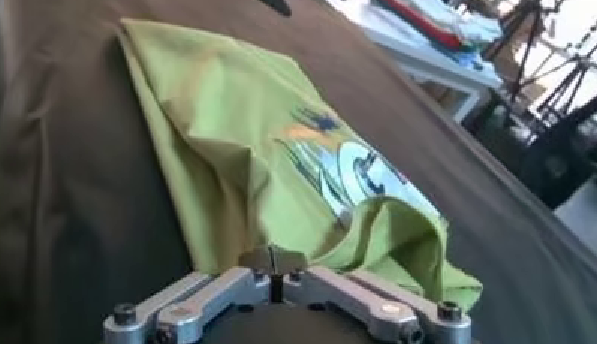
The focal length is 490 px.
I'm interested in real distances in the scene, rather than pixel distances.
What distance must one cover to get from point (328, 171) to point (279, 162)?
1.44 inches

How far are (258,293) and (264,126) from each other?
184 millimetres

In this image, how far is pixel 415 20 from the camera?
3.907 feet

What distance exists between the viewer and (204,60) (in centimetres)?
38.5

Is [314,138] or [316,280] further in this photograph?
[314,138]

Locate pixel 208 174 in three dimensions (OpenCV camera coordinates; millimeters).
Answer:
(-55, 1, 297)

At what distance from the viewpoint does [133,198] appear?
0.876 feet

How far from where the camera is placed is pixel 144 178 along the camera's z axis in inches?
11.16

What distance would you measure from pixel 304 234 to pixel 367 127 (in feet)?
0.933

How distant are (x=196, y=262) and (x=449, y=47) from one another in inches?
42.23

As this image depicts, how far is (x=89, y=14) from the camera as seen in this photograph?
0.410 meters

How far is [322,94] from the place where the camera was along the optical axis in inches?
21.45

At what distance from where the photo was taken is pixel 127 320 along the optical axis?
14.8cm

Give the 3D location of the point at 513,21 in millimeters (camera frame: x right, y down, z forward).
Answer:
(1164, -822, 2758)

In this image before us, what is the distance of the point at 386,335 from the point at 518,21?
2985 mm

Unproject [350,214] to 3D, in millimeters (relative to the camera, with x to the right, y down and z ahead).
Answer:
(30, 25, 302)

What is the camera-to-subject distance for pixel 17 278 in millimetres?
197

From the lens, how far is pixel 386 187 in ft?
1.164

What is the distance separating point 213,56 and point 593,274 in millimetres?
435

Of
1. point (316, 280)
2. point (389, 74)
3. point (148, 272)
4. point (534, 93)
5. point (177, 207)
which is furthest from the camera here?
point (534, 93)

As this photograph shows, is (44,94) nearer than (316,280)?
No

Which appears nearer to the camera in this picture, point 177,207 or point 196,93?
point 177,207

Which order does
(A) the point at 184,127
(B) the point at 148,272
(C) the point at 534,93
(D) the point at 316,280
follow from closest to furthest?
1. (D) the point at 316,280
2. (B) the point at 148,272
3. (A) the point at 184,127
4. (C) the point at 534,93
